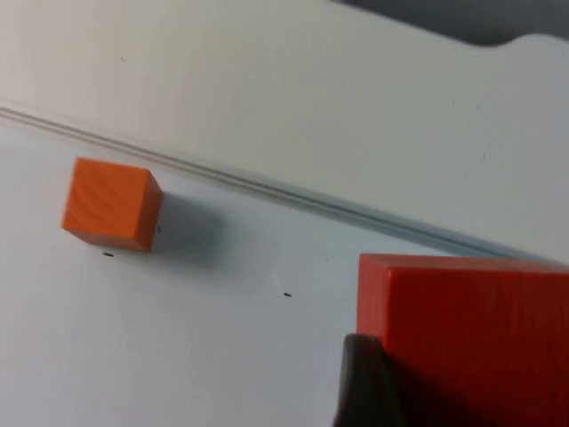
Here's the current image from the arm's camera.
Query: What width must the gripper clear to close on the orange cube at (112, 203)? Use cm. Round it.
Result: 7
Query: Which would the camera see as farther away: the red cube at (461, 310) or the orange cube at (112, 203)?
Result: orange cube
